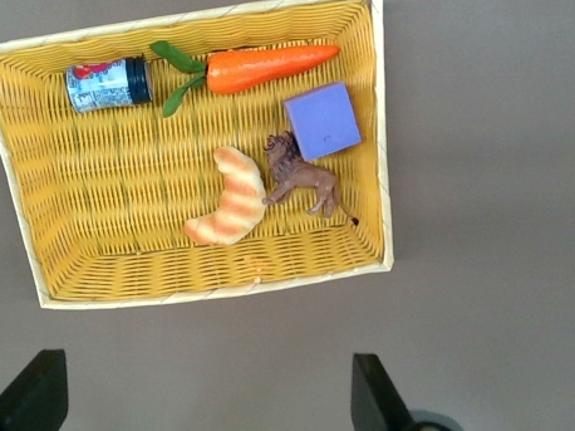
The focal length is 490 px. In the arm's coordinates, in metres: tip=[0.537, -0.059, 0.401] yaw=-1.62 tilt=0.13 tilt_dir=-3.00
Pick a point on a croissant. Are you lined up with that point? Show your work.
Croissant: pixel (241, 209)
Spot straight below the gripper: (224, 158)
Offset right in the picture ≈ 0.018 m
Offset up in the picture ≈ -0.053 m
Picture right, in the arm's axes = (cos(yaw), sin(yaw)) = (cos(-1.62), sin(-1.62)) = (-0.049, -0.999)
Picture up, in the arm's axes = (-sin(yaw), cos(yaw)) = (0.999, -0.049)
Move = offset right × picture right + offset up × picture up = 0.018 × (-0.049, -0.999) + (-0.053) × (0.999, -0.049) = (-0.054, -0.015) m
New position = tip + move = (0.537, -0.059) + (-0.054, -0.015) = (0.483, -0.074) m
Distance to move = √((-0.054)² + (-0.015)²) = 0.056 m
Lined up (within 0.02 m)? 0.056 ≥ 0.02, so no
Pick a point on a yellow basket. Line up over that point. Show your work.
Yellow basket: pixel (108, 184)
Spot straight below the gripper: (224, 158)
Offset right in the picture ≈ -0.133 m
Offset up in the picture ≈ -0.032 m
Picture right, in the arm's axes = (cos(yaw), sin(yaw)) = (cos(-1.62), sin(-1.62)) = (-0.049, -0.999)
Picture up, in the arm's axes = (-sin(yaw), cos(yaw)) = (0.999, -0.049)
Move = offset right × picture right + offset up × picture up = -0.133 × (-0.049, -0.999) + (-0.032) × (0.999, -0.049) = (-0.025, 0.134) m
New position = tip + move = (0.537, -0.059) + (-0.025, 0.134) = (0.512, 0.075) m
Distance to move = √((-0.025)² + 0.134²) = 0.136 m
Lined up before moving (within 0.02 m)? 0.136 ≥ 0.02, so no
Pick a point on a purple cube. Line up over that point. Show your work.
Purple cube: pixel (320, 112)
Spot straight below the gripper: (224, 158)
Offset right in the picture ≈ 0.097 m
Offset up in the picture ≈ 0.051 m
Picture right, in the arm's axes = (cos(yaw), sin(yaw)) = (cos(-1.62), sin(-1.62)) = (-0.049, -0.999)
Picture up, in the arm's axes = (-sin(yaw), cos(yaw)) = (0.999, -0.049)
Move = offset right × picture right + offset up × picture up = 0.097 × (-0.049, -0.999) + 0.051 × (0.999, -0.049) = (0.046, -0.099) m
New position = tip + move = (0.537, -0.059) + (0.046, -0.099) = (0.583, -0.158) m
Distance to move = √(0.046² + (-0.099)²) = 0.109 m
Lined up before moving (within 0.02 m)? 0.109 ≥ 0.02, so no
